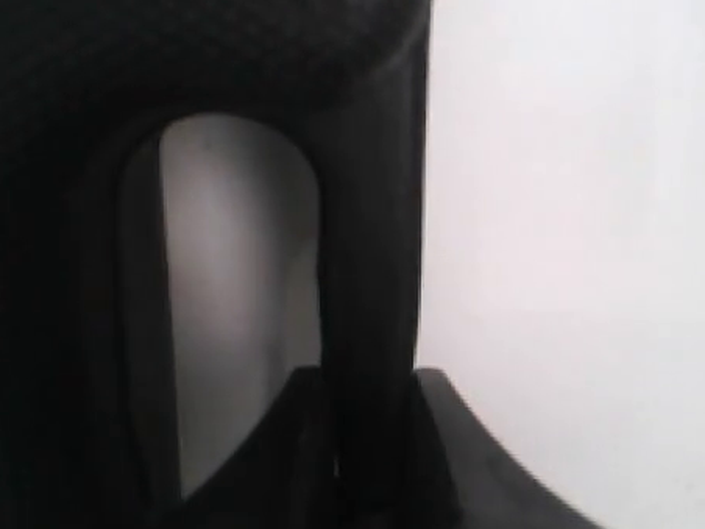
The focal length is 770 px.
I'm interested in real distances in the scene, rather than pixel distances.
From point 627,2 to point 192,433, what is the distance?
0.351ft

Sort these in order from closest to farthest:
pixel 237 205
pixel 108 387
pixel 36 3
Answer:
1. pixel 36 3
2. pixel 108 387
3. pixel 237 205

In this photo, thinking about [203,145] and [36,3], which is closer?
[36,3]

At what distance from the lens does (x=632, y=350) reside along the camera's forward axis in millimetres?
148

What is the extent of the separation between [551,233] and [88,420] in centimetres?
8.3

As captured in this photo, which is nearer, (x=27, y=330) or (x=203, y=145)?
(x=27, y=330)

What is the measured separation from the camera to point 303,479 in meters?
0.084

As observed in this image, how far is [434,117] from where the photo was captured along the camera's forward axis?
0.129 m

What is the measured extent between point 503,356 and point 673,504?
2.07 inches

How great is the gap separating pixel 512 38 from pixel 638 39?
2.1cm

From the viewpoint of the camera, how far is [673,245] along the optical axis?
0.141 m

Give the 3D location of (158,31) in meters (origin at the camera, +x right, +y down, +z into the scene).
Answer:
(-0.022, -0.026, 0.086)

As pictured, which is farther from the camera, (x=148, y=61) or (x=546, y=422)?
(x=546, y=422)

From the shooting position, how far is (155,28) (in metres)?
0.086

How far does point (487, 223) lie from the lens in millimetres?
136

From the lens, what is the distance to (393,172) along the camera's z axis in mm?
103

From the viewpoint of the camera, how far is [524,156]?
0.434ft

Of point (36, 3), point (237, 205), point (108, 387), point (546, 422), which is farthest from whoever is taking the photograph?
point (546, 422)

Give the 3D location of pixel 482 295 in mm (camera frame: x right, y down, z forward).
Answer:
(24, 6, 141)

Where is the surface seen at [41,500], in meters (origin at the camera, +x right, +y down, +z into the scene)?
(-0.042, 0.032, 0.105)

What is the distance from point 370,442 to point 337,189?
34 millimetres

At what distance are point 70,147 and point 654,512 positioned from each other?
0.136 meters

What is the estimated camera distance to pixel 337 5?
8.6 cm
